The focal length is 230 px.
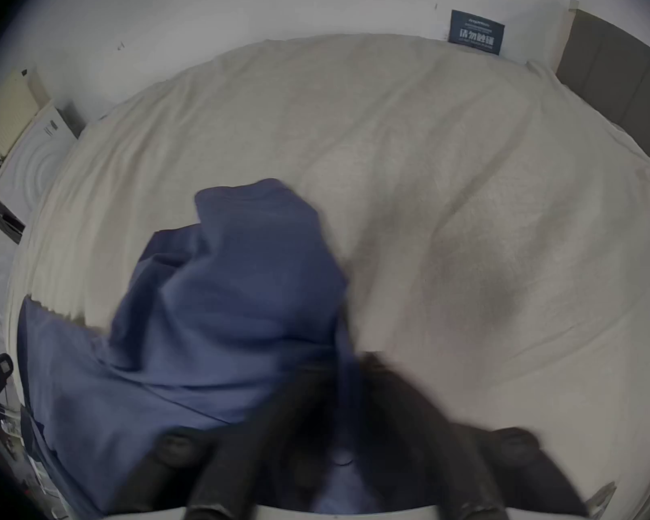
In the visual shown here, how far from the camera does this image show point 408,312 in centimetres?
11.0

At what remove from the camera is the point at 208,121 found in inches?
9.04

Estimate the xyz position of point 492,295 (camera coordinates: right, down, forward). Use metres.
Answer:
(0.094, 0.021, 0.106)

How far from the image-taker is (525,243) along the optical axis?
0.112 meters

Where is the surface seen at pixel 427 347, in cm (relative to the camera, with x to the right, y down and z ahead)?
(5.1, 4.4, 10.2)

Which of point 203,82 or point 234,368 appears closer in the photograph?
point 234,368

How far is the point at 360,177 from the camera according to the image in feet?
0.495

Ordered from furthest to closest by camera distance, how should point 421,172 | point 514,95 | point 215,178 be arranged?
point 514,95 > point 215,178 > point 421,172

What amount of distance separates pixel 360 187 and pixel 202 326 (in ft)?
0.414

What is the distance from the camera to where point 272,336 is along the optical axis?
0.353 ft

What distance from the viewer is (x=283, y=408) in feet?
0.211

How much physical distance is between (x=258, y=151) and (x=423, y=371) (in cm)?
20.3

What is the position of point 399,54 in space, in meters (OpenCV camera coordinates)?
(0.124, -0.371, 0.286)

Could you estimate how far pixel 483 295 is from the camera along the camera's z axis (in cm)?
10.7

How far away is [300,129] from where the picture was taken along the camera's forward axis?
0.620ft

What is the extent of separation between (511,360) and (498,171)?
14.0cm

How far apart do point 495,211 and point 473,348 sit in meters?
0.093

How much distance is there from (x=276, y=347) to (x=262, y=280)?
33 mm

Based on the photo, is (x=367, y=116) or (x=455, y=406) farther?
(x=367, y=116)

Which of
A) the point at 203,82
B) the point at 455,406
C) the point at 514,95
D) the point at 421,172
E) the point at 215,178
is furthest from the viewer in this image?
the point at 203,82

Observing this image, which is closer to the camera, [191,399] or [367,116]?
[191,399]

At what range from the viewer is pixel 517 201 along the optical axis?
0.408 ft

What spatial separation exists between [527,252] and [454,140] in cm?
11.2
